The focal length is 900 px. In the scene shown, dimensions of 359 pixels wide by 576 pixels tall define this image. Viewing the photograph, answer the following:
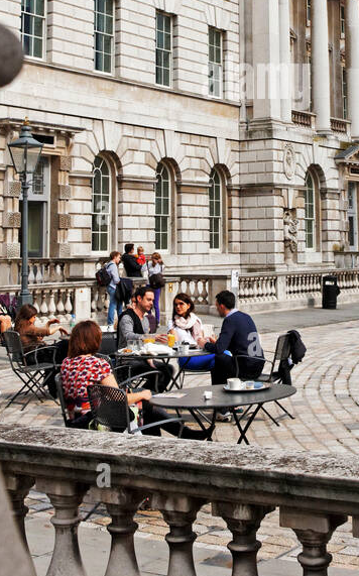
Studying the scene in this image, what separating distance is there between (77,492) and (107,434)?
306 millimetres

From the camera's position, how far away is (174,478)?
3.17m

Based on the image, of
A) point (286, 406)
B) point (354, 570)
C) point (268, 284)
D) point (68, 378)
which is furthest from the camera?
point (268, 284)

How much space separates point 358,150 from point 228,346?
2776 centimetres

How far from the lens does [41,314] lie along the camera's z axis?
61.8 ft

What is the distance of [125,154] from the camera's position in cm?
2589

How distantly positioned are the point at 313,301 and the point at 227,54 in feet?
31.3

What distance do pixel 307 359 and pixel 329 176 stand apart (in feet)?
65.9

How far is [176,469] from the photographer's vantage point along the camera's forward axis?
10.4 ft

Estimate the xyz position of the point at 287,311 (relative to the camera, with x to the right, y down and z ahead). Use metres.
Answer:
(3.01, 0.62, 25.28)

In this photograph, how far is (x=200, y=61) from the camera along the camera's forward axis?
94.9 ft

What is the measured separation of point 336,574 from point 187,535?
2339 millimetres

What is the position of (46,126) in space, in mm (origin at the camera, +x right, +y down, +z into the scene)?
(-3402, -4126, 23065)

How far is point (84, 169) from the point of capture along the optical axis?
24.3 metres

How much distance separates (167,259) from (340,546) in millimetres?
21939

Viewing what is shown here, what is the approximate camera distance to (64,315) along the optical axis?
1963cm

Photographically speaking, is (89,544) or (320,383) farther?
(320,383)

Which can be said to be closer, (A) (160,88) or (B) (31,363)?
(B) (31,363)

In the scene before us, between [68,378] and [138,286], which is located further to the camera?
[138,286]

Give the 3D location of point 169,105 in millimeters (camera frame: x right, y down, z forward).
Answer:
(-324, -5636, 27599)

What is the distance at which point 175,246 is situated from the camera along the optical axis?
93.1 ft

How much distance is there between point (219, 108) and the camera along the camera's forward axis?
29.9 meters

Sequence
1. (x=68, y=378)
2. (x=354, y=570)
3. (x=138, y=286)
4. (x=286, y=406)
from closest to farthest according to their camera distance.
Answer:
(x=354, y=570), (x=68, y=378), (x=286, y=406), (x=138, y=286)
